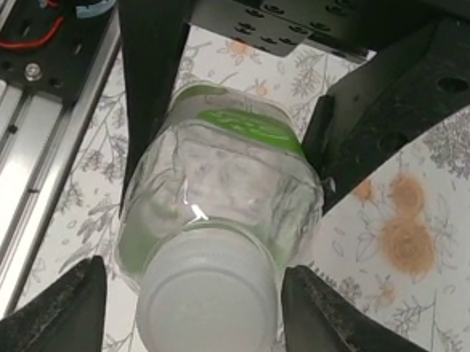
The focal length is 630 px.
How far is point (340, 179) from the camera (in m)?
0.201
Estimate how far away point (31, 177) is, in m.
0.436
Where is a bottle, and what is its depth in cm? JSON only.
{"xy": [223, 198], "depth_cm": 16.8}
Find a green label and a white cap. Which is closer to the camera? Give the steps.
Green label: at (259, 127), depth ≈ 20.0 cm
White cap: at (209, 296), depth ≈ 14.1 cm
Compare the depths: 14.1 < 20.0
Answer: white cap
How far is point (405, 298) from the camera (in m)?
0.461
